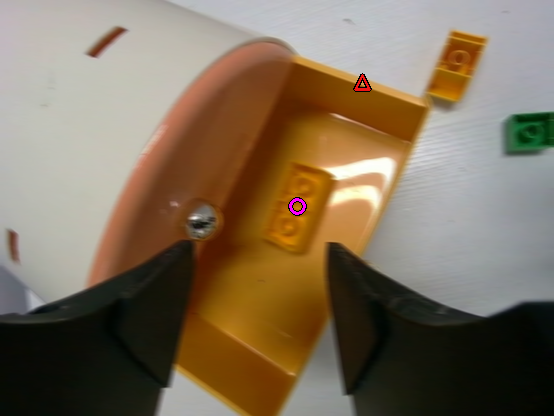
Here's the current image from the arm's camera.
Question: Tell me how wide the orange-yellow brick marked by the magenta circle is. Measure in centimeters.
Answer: 3.7 centimetres

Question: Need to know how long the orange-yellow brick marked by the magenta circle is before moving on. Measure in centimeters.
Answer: 6.7 centimetres

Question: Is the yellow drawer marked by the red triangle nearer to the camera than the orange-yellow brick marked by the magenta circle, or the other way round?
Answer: The yellow drawer

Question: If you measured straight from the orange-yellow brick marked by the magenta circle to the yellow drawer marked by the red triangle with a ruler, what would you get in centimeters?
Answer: 10.0 centimetres

